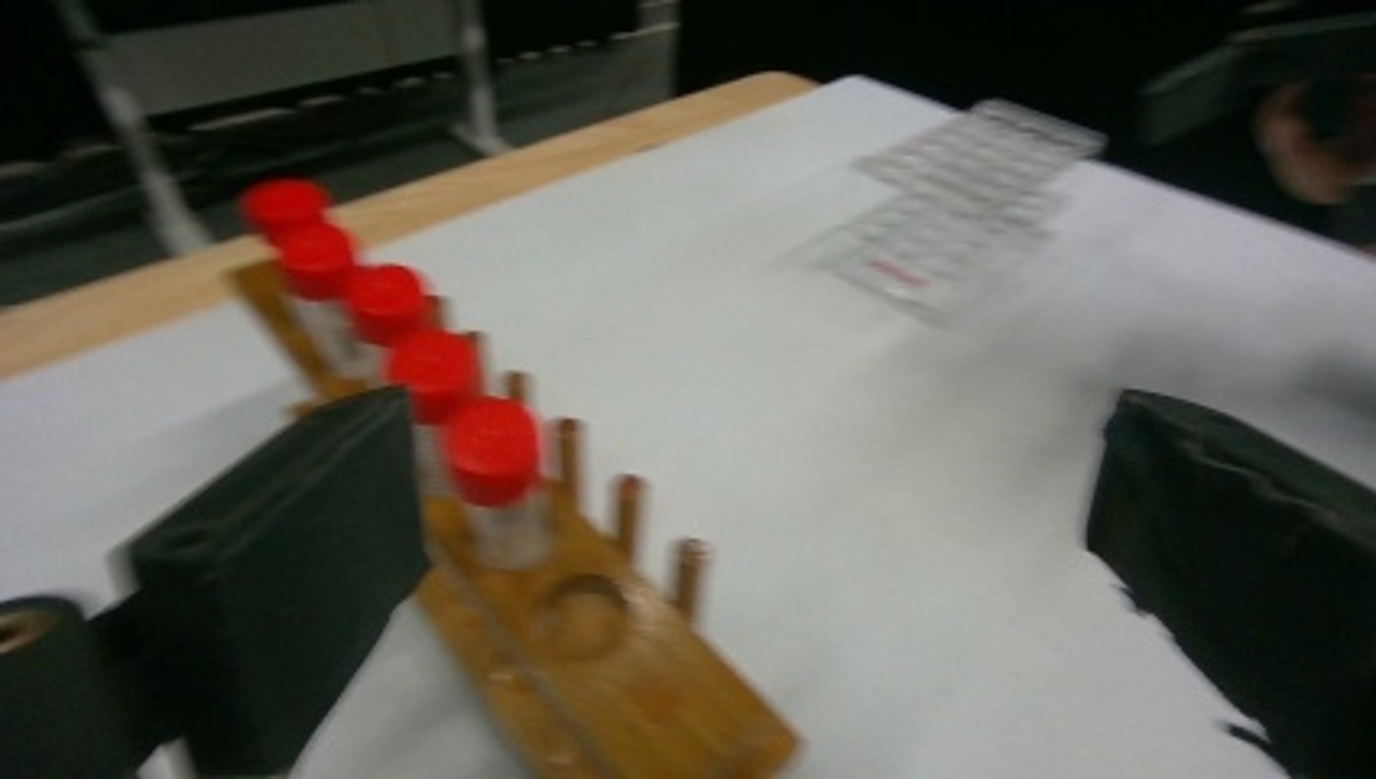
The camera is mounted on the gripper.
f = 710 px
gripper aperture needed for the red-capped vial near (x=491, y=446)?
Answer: 0.016 m
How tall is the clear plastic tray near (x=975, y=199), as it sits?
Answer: 0.072 m
